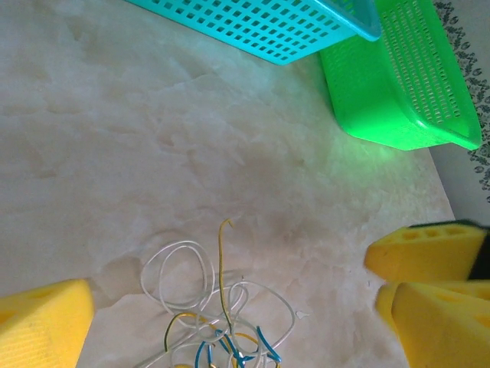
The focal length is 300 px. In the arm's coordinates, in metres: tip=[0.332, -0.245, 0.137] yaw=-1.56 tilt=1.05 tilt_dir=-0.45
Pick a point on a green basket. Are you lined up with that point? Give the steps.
Green basket: pixel (400, 96)
Where the gripper would land if lowered vertically: (120, 309)
Gap right in the image ≈ 0.207 m
Gap up in the image ≈ 0.201 m
Image right, in the arm's axes = (cos(yaw), sin(yaw)) = (cos(-1.56), sin(-1.56)) = (0.011, -1.000)
Image up, in the arm's axes = (-sin(yaw), cos(yaw)) = (1.000, 0.011)
Move = gap right × image right + gap up × image up = 0.207 × (0.011, -1.000) + 0.201 × (1.000, 0.011) = (0.203, -0.205) m
Goal = tip + move = (0.332, -0.245) + (0.203, -0.205) = (0.535, -0.450) m
Distance to move = √(0.203² + (-0.205)²) = 0.289 m
Lined up (within 0.02 m)? 0.289 ≥ 0.02, so no
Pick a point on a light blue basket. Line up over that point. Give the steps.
Light blue basket: pixel (279, 31)
Where the gripper would land if lowered vertically: (120, 309)
Gap right in the image ≈ 0.088 m
Gap up in the image ≈ 0.247 m
Image right, in the arm's axes = (cos(yaw), sin(yaw)) = (cos(-1.56), sin(-1.56)) = (0.011, -1.000)
Image up, in the arm's axes = (-sin(yaw), cos(yaw)) = (1.000, 0.011)
Move = gap right × image right + gap up × image up = 0.088 × (0.011, -1.000) + 0.247 × (1.000, 0.011) = (0.248, -0.085) m
Goal = tip + move = (0.332, -0.245) + (0.248, -0.085) = (0.580, -0.330) m
Distance to move = √(0.248² + (-0.085)²) = 0.262 m
Already lined up (within 0.02 m)? 0.262 ≥ 0.02, so no
